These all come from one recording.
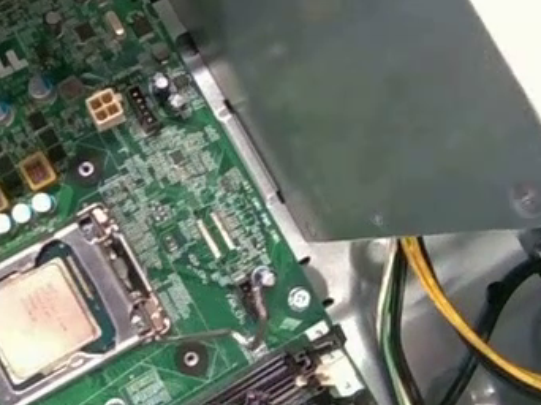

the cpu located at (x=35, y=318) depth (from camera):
20 centimetres
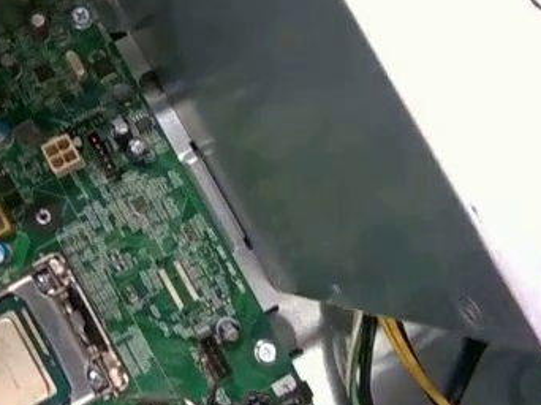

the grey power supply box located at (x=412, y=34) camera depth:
8 centimetres
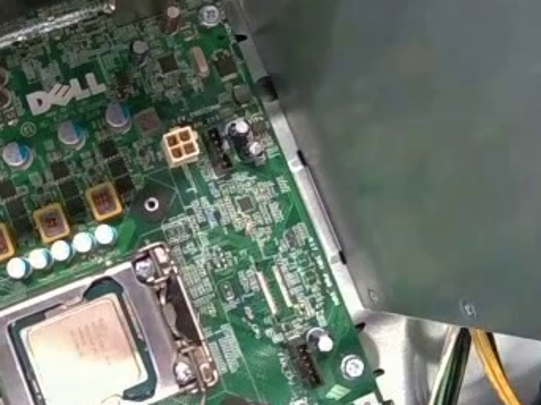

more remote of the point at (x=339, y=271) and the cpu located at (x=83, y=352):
the point at (x=339, y=271)
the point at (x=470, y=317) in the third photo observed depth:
16 centimetres
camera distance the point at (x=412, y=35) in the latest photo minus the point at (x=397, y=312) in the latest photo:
-7 centimetres
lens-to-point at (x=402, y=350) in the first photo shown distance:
23 centimetres
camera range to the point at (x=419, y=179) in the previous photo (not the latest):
9 centimetres
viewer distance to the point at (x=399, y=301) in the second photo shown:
12 centimetres
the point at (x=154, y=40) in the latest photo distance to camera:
22 centimetres
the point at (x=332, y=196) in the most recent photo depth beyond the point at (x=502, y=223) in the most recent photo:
9 centimetres
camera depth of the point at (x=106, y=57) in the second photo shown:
21 centimetres
